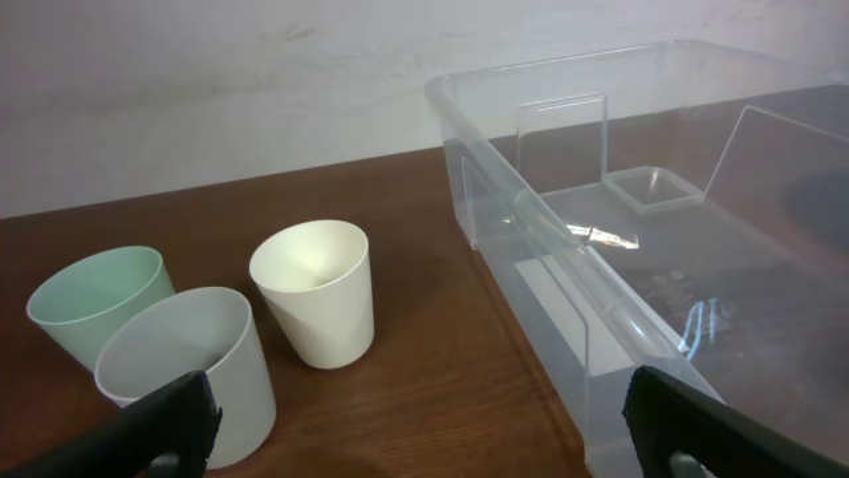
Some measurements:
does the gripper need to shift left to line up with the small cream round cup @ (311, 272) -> yep
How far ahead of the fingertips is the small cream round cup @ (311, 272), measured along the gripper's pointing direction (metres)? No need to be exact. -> The fingertips would draw level with the small cream round cup @ (311, 272) after a forward move of 0.21 metres.
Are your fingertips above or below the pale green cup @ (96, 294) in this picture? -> The fingertips appear below the pale green cup @ (96, 294) in the picture.
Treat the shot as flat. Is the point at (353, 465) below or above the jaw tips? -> The point at (353, 465) appears below the jaw tips in the shot.
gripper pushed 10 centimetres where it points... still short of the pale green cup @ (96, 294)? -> yep
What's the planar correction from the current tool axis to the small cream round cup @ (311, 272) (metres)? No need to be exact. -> The alignment correction needed for the small cream round cup @ (311, 272) in gripper coordinates is 0.09 metres left and 0.09 metres down.
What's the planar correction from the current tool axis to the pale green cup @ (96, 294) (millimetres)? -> The in-plane displacement from the gripper axis to the pale green cup @ (96, 294) amounts to 234 millimetres left and 95 millimetres down.
